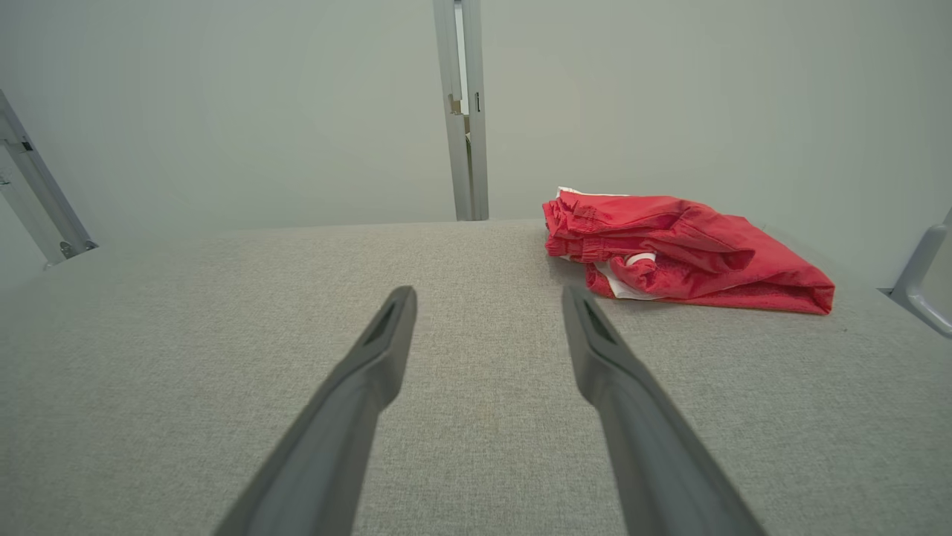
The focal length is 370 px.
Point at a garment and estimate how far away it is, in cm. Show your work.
Pixel: (692, 246)
Endpoints: (547, 238), (805, 260)
Size in the image = sqrt((805 - 547)^2 + (260 - 238)^2) = 259 px
Real size ≈ 21.8 cm
Distance from the camera = focal length * real size / size in the image = 370 * 21.8 / 259 = 31.1 cm
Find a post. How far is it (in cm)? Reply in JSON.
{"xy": [477, 149], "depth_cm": 75.9}
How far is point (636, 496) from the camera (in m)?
0.062
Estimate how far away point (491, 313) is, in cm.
32.3
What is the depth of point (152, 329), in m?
0.336
